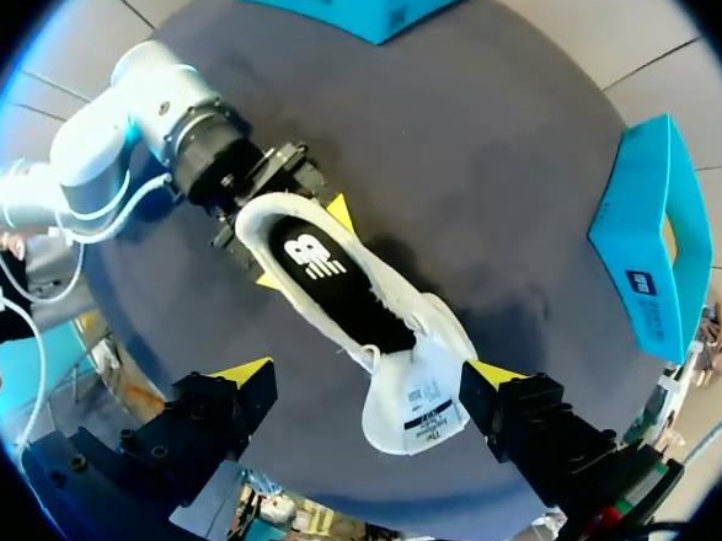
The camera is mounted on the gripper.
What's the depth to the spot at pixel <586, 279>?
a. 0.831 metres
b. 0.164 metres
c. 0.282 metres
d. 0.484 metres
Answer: c. 0.282 metres
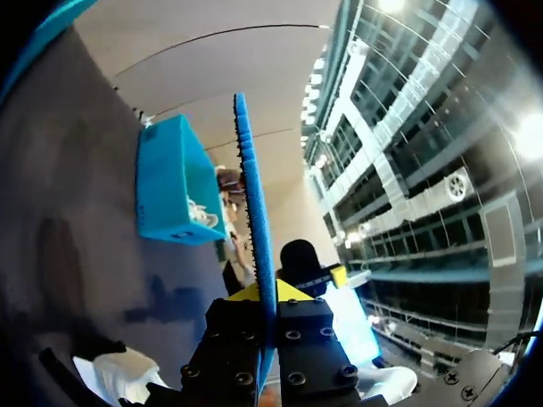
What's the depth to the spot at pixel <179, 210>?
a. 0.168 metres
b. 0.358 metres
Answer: b. 0.358 metres
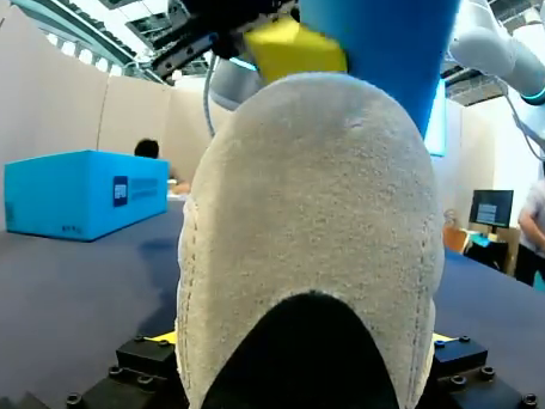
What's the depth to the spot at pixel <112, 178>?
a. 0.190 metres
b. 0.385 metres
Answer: b. 0.385 metres
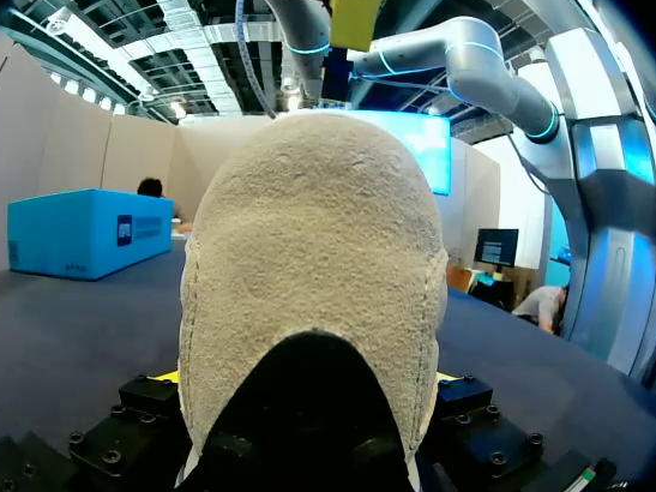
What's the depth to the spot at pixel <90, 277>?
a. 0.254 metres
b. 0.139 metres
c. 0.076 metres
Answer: a. 0.254 metres
